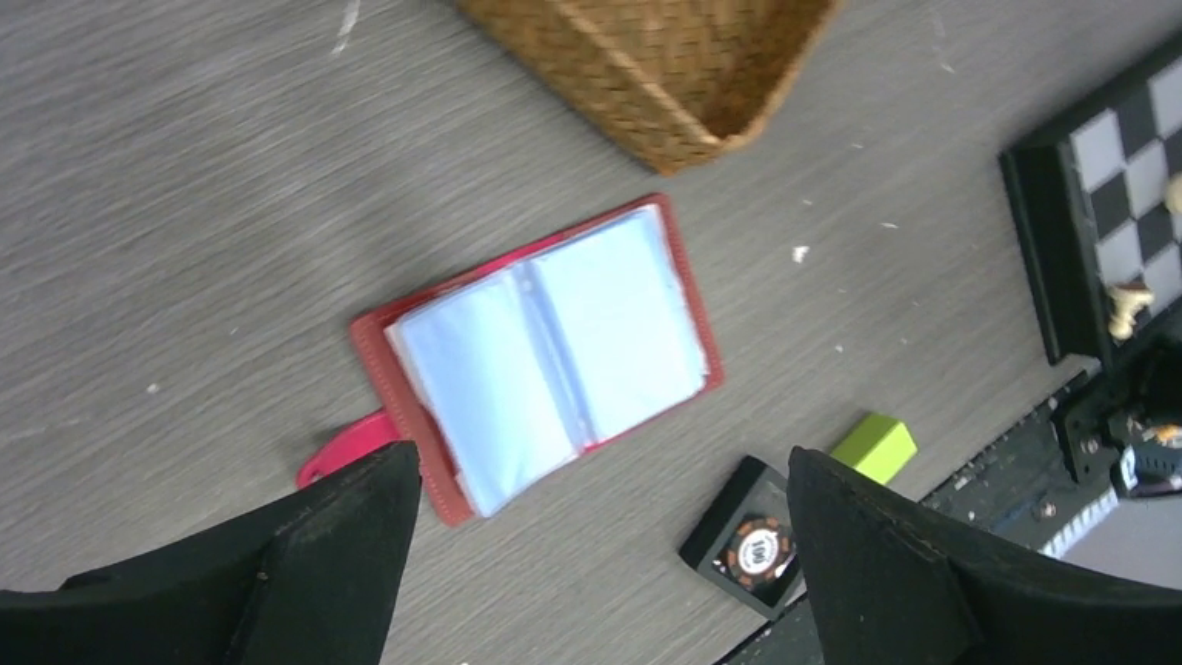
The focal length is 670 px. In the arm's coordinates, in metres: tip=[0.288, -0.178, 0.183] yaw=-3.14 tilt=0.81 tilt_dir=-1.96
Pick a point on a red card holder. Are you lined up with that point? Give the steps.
Red card holder: at (407, 411)
Spot straight below the gripper: (474, 369)
Gap right in the picture ≈ -0.026 m
Gap up in the picture ≈ -0.019 m
Picture right, in the arm's axes = (cos(yaw), sin(yaw)) = (cos(-3.14), sin(-3.14)) = (-1.000, -0.002)
Picture up, in the arm's axes = (-sin(yaw), cos(yaw)) = (0.002, -1.000)
Move = gap right × picture right + gap up × picture up = -0.026 × (-1.000, -0.002) + (-0.019) × (0.002, -1.000) = (0.026, 0.019) m
New position = tip + move = (0.288, -0.178) + (0.026, 0.019) = (0.314, -0.159) m
Distance to move = √(0.026² + 0.019²) = 0.032 m
Lined up (within 0.02 m)? 0.032 ≥ 0.02, so no
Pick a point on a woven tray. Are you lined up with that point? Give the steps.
Woven tray: at (673, 70)
Spot straight below the gripper: (474, 369)
Gap right in the picture ≈ 0.099 m
Gap up in the picture ≈ 0.137 m
Picture right, in the arm's axes = (cos(yaw), sin(yaw)) = (cos(-3.14), sin(-3.14)) = (-1.000, -0.002)
Picture up, in the arm's axes = (-sin(yaw), cos(yaw)) = (0.002, -1.000)
Move = gap right × picture right + gap up × picture up = 0.099 × (-1.000, -0.002) + 0.137 × (0.002, -1.000) = (-0.099, -0.137) m
New position = tip + move = (0.288, -0.178) + (-0.099, -0.137) = (0.189, -0.315) m
Distance to move = √((-0.099)² + (-0.137)²) = 0.169 m
Lined up (within 0.02 m)? 0.169 ≥ 0.02, so no
